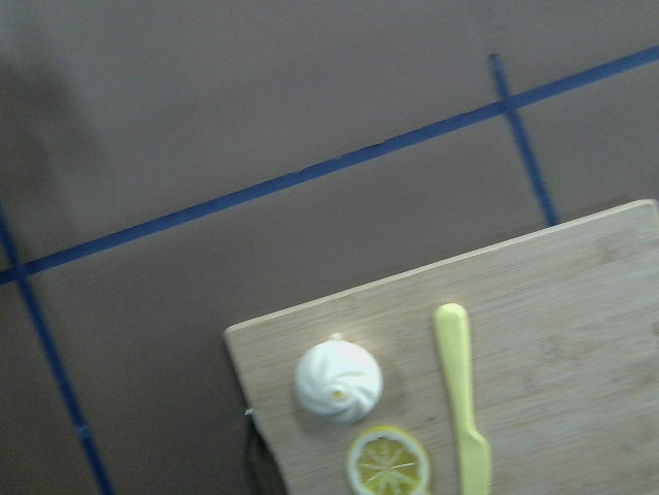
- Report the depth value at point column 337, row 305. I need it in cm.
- Roughly 34.8 centimeters from the viewpoint.
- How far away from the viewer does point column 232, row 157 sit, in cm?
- It's about 36.1 centimeters away.
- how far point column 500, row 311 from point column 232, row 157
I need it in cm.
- They're about 23.2 centimeters apart.
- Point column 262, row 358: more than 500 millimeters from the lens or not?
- no
